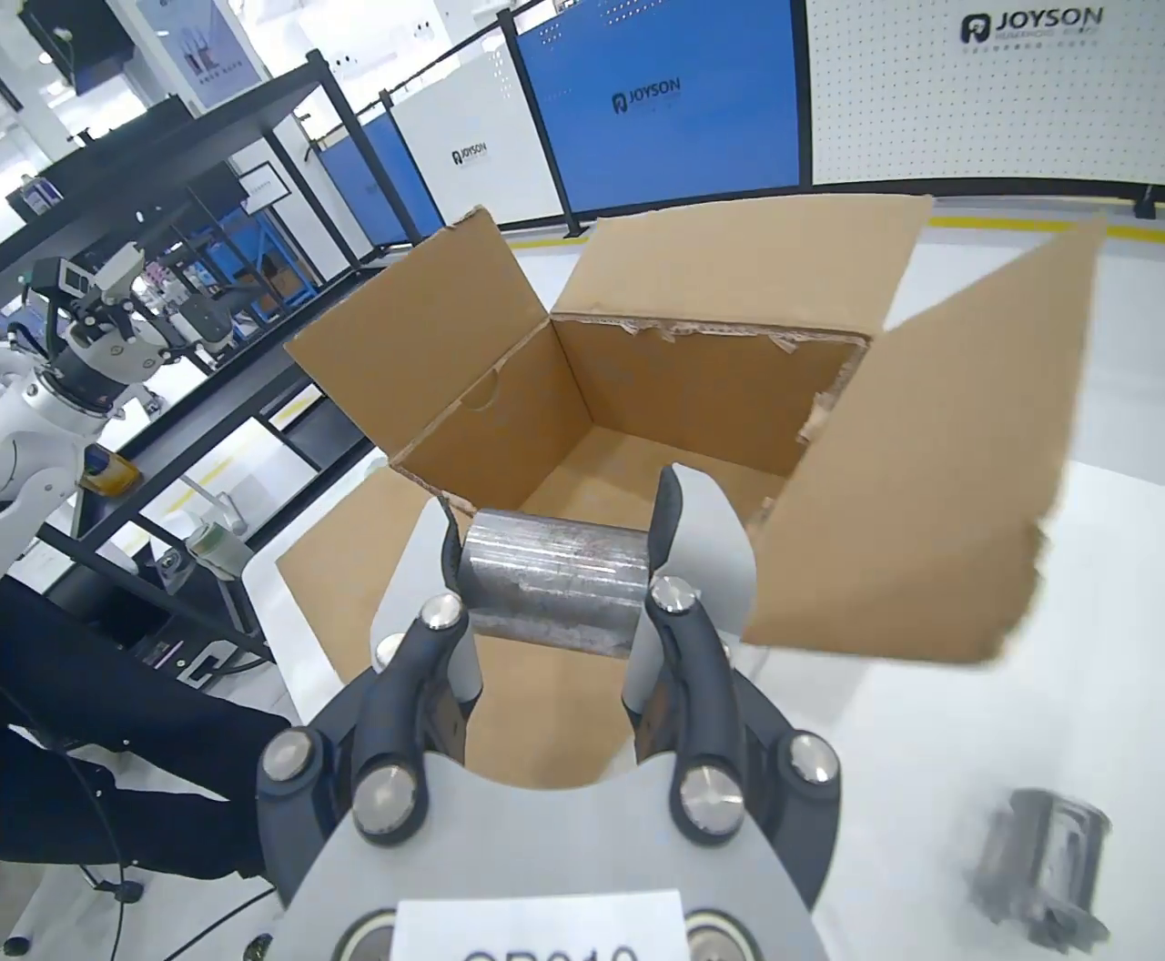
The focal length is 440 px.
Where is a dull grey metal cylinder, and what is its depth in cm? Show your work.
Pixel: (551, 583)
Edge pixels: (540, 644), (562, 518)
Apparent size = sqrt((562 - 540)**2 + (644 - 518)**2) = 128 px
Real size ~ 3.3 cm
Distance from the camera = focal length * real size / apparent size = 440 * 3.3 / 128 = 11.3 cm
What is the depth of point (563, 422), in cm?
51.7
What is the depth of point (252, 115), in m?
0.606
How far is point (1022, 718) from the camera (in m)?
0.246
